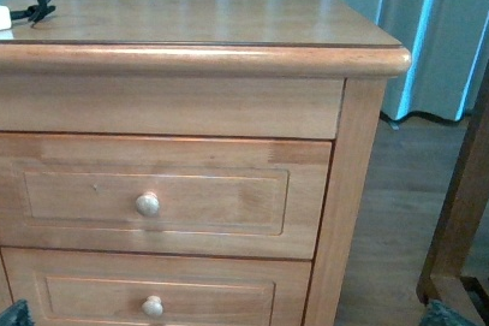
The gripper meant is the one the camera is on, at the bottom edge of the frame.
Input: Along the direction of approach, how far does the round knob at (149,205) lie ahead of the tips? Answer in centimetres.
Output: 37cm
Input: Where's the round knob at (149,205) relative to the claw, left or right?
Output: left
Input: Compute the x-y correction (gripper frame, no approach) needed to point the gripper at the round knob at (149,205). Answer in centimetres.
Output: 4cm to the left, then 19cm down
